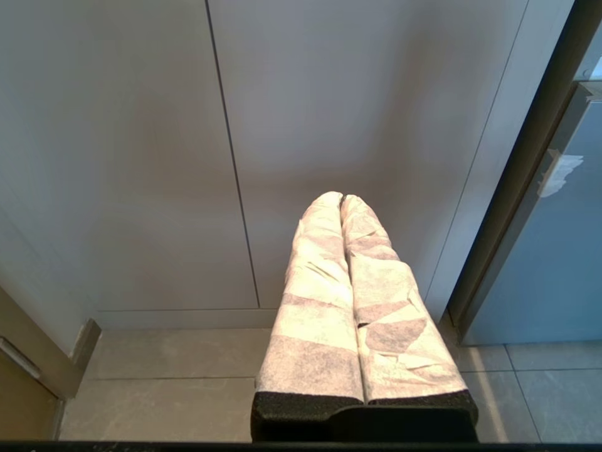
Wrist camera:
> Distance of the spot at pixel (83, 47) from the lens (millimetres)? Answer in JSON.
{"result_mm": 625}
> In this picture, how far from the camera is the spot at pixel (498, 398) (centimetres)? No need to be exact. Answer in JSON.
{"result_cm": 110}
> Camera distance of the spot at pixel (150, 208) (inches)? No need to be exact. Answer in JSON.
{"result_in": 34}
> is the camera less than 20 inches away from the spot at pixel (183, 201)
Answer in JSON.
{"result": false}
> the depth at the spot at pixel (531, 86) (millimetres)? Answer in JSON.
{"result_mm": 696}
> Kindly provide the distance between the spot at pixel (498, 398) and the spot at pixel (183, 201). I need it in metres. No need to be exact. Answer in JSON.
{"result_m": 0.95}
